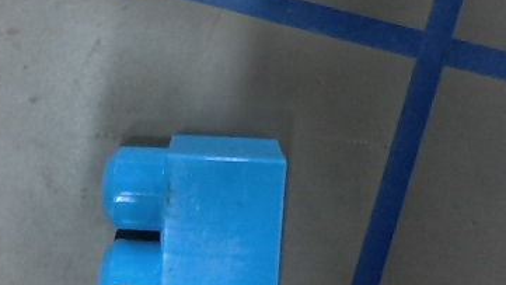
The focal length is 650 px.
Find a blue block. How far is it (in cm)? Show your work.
Position in the image: (202, 284)
Opposite edges: (101, 270), (278, 278)
Apparent span = √((278 - 101)² + (278 - 270)²) = 177 px
Actual span ≈ 5.7 cm
Distance = focal length × actual span / apparent span = 650 × 5.7 / 177 = 20.9 cm
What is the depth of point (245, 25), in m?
0.22
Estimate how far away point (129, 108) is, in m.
0.23
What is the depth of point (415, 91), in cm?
22.9
